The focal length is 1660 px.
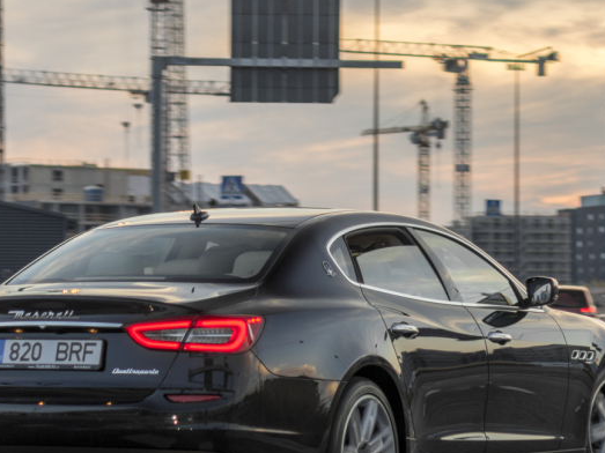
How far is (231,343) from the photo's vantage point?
22.0ft

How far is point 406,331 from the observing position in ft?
25.0

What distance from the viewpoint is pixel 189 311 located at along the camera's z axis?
264 inches

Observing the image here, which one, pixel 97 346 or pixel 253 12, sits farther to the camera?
pixel 253 12

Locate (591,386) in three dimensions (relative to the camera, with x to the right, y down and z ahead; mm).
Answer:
(1610, 891, 9158)

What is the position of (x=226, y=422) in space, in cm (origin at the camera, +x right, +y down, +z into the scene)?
(-30, 78, 662)

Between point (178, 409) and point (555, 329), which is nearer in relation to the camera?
point (178, 409)

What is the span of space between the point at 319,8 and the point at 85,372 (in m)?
26.9

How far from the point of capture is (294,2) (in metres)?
33.1

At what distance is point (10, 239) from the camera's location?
7199 centimetres

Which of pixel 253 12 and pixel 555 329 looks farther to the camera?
pixel 253 12

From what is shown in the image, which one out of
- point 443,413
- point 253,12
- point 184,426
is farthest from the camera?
point 253,12

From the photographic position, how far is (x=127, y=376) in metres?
6.69

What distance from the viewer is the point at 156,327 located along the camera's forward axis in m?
6.71

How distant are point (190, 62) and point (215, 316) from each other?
22.3m

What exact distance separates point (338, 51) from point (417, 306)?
25362 mm

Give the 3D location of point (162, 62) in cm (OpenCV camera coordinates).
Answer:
(-224, -262, 2699)

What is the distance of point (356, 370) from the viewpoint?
718 cm

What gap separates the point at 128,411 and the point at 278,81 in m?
26.9

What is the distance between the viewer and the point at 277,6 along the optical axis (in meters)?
33.1

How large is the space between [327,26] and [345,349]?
26455mm

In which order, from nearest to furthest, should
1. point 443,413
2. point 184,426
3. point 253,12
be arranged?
point 184,426
point 443,413
point 253,12

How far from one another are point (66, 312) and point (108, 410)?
0.46 meters
